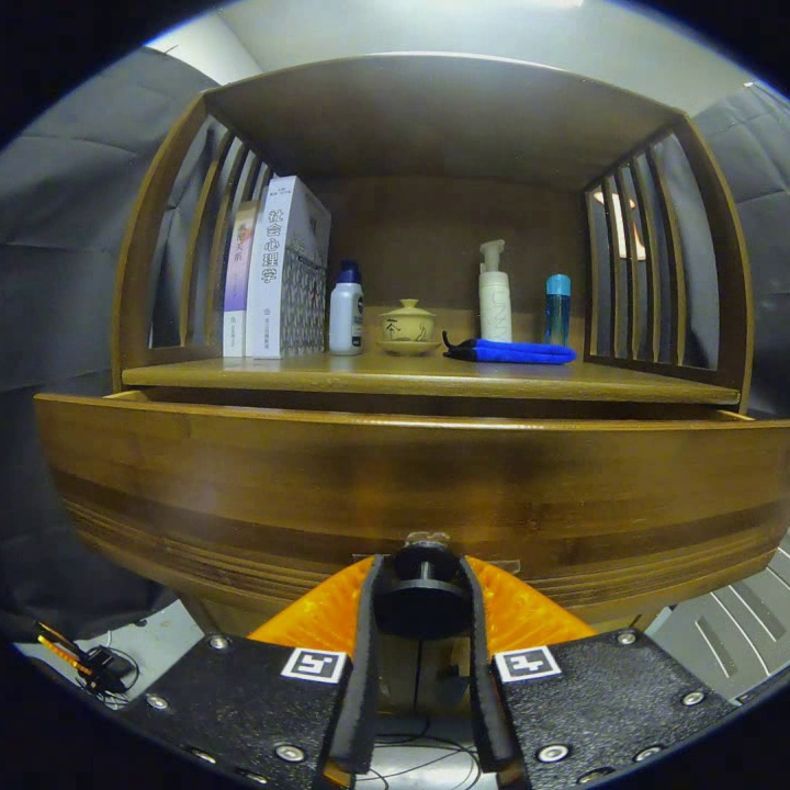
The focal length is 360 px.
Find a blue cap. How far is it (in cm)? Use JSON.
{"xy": [350, 272], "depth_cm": 38.1}
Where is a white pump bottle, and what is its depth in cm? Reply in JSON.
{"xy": [494, 293], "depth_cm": 43.2}
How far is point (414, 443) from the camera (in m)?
0.131
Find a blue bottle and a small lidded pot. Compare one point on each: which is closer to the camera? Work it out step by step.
Blue bottle: at (557, 307), depth ≈ 44.9 cm
Small lidded pot: at (408, 327), depth ≈ 40.2 cm
Depths: 40.2 < 44.9
Closer: small lidded pot
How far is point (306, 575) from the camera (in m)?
0.147
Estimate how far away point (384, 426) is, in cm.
13.1
